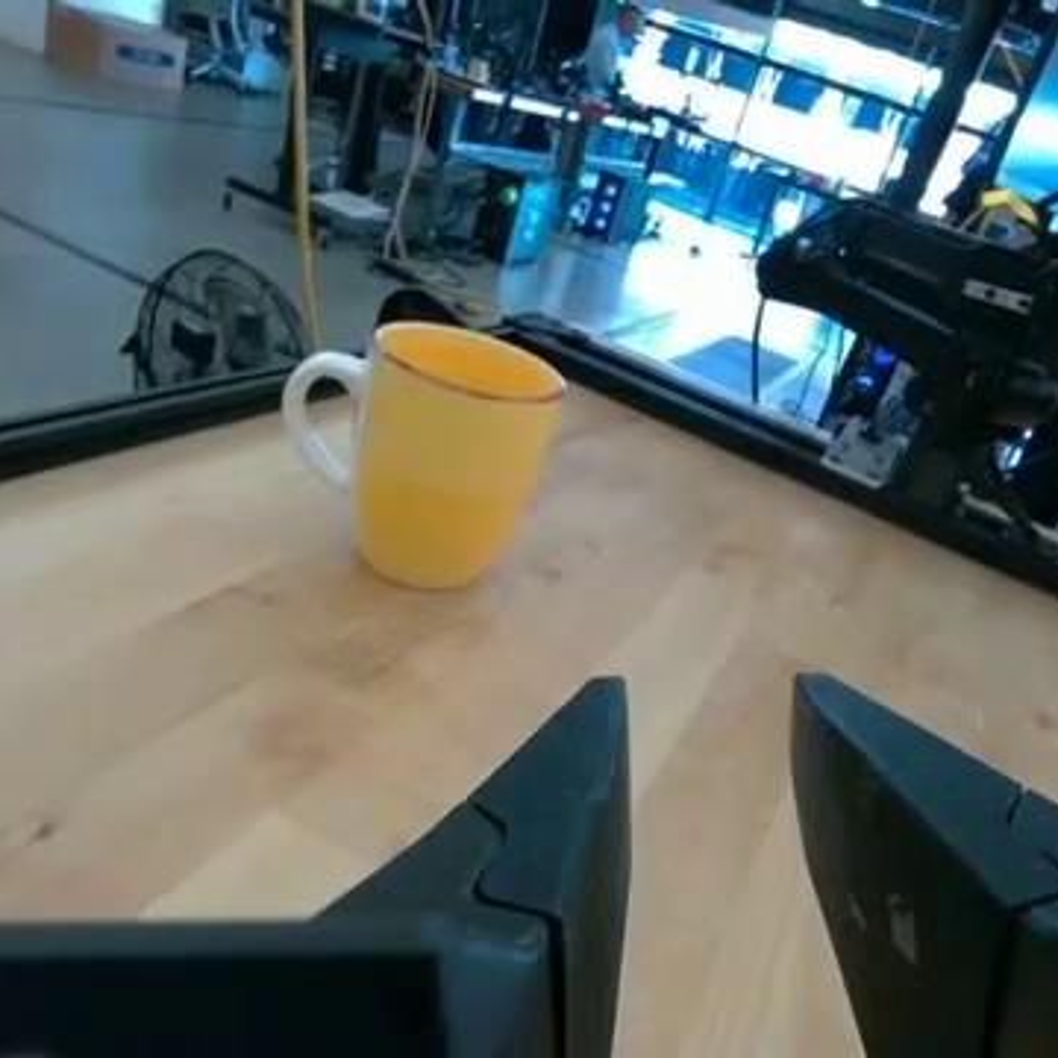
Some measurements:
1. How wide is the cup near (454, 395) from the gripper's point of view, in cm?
Approximately 12.1 cm.
